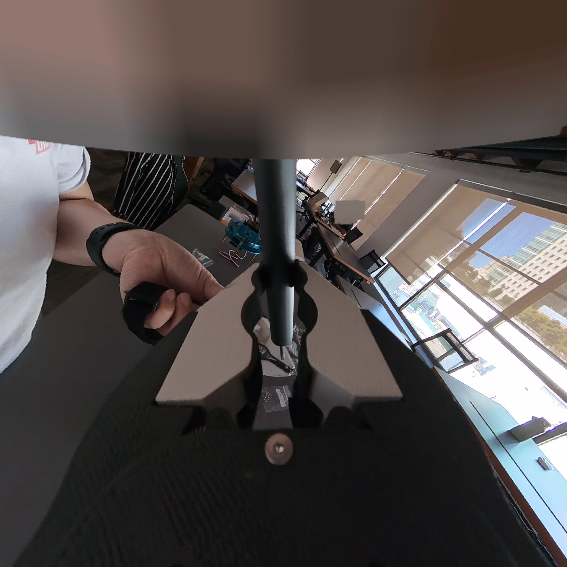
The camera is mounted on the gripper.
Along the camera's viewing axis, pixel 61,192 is 12.3 in out.
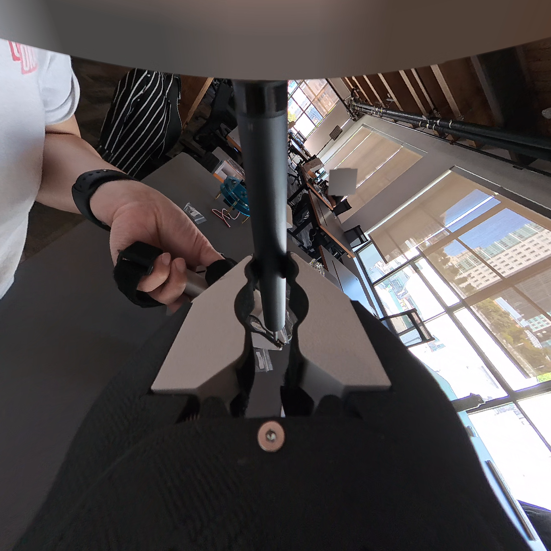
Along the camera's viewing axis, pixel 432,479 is 1.7 in out.
